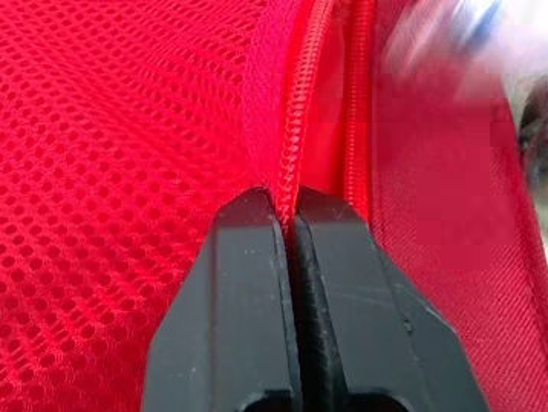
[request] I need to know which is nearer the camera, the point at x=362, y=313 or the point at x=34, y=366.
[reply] point at x=362, y=313
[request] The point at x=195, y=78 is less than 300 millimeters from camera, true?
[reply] yes
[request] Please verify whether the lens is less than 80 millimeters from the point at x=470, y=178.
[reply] no
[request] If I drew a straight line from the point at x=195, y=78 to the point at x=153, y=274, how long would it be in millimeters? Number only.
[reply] 45
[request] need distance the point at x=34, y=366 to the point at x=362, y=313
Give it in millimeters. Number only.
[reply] 65
